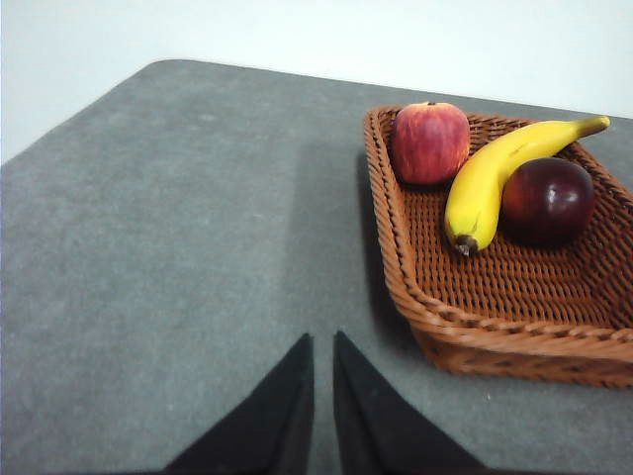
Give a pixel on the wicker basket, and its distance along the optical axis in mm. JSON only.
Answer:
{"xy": [475, 328], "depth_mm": 211}

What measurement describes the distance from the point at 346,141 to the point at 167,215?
0.237 metres

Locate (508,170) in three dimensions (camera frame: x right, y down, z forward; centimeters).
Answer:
(15.1, -5.5, 36.7)

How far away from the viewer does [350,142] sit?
508 millimetres

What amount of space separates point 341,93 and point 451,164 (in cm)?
32.4

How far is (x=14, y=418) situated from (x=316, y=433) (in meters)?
0.140

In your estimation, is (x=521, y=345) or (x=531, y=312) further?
(x=531, y=312)

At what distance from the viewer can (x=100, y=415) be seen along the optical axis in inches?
8.40

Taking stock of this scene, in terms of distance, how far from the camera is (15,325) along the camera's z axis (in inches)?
9.82

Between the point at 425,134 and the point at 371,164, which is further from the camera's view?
the point at 425,134

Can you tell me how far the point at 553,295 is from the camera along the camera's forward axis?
31.2 cm

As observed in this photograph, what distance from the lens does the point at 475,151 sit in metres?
0.435

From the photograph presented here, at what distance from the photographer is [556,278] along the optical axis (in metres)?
0.326

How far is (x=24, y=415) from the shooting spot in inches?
8.22

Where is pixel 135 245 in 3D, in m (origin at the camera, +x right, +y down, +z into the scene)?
(-0.132, 0.006, 0.317)

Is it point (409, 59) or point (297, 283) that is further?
point (409, 59)

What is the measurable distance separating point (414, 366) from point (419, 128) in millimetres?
201

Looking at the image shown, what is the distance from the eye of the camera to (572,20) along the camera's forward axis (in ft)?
2.113
